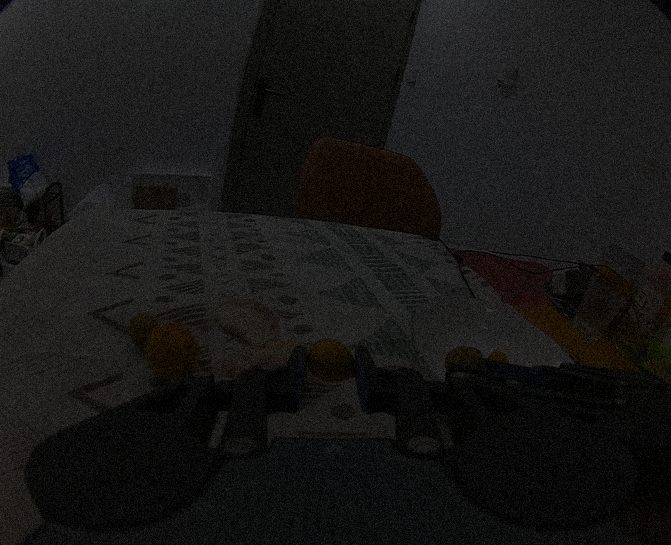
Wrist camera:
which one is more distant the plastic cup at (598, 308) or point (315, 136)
point (315, 136)
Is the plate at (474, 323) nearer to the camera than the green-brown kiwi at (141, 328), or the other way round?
the green-brown kiwi
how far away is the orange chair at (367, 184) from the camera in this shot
roughly 85.7 cm
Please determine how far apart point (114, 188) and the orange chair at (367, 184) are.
roughly 137.5 cm
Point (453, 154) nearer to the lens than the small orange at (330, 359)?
nope
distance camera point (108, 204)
roughly 119.9 cm
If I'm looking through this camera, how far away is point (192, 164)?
roughly 144.0 cm
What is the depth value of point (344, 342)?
roughly 27.7 cm
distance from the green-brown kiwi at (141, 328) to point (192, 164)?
roughly 151.5 cm
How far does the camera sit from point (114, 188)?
roughly 132.5 cm
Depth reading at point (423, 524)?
roughly 3.7 cm
